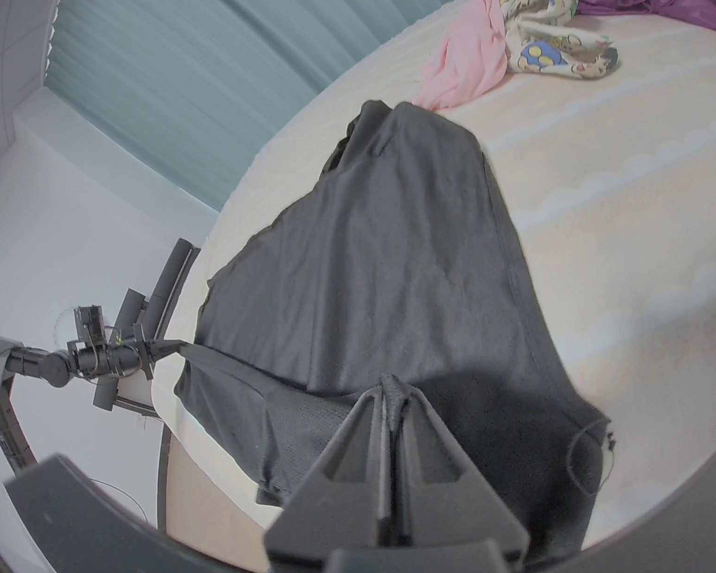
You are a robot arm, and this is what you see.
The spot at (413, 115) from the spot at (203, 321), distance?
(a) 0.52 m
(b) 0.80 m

(a) 0.52 m

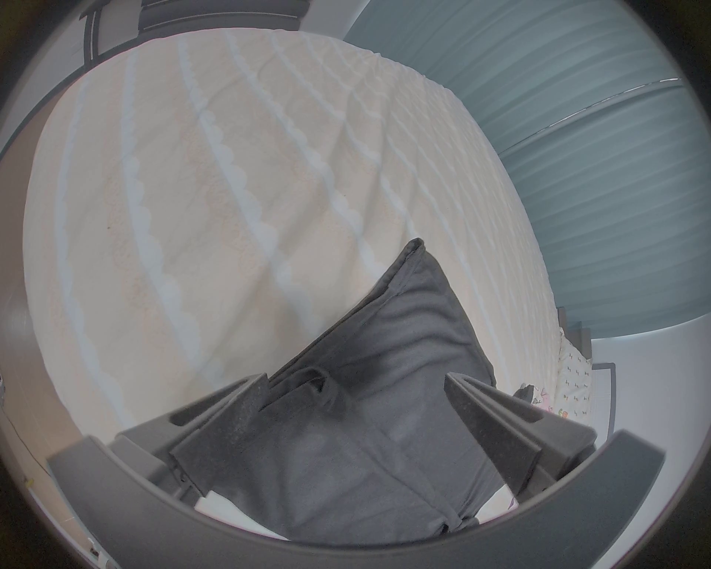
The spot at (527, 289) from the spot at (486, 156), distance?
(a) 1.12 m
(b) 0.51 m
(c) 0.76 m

(b) 0.51 m

